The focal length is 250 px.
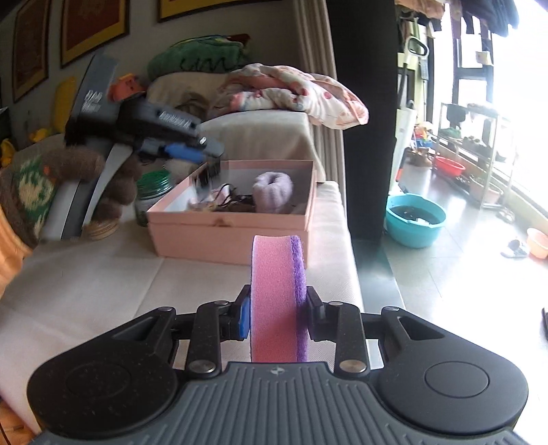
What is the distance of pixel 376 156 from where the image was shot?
100.8 centimetres

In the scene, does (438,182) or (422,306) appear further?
(438,182)

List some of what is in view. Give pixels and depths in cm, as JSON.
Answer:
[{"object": "pink box", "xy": [233, 236], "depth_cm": 28.1}, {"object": "fluffy lilac scrunchie", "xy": [273, 192], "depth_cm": 32.3}, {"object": "table", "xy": [103, 274], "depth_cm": 29.2}]

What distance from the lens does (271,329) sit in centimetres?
10.9

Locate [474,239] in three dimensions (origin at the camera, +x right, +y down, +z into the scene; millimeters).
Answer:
(1233, 53, 1257)

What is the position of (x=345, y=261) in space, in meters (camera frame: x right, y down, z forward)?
(0.080, 0.036, 0.299)

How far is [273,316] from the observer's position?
0.367 feet

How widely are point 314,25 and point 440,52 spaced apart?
2.811m

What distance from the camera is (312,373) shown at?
0.054m

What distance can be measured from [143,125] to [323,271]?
241mm

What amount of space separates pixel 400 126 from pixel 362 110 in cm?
63.2

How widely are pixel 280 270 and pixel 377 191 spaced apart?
3.587 feet

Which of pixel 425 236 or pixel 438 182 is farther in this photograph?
pixel 438 182

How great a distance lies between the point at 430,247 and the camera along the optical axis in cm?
122.0

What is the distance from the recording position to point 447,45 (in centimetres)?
192.1

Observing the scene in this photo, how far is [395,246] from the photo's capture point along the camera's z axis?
124.2 centimetres

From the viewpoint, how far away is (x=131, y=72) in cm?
109.8

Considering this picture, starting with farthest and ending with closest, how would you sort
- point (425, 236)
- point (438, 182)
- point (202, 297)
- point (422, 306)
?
point (438, 182)
point (425, 236)
point (422, 306)
point (202, 297)
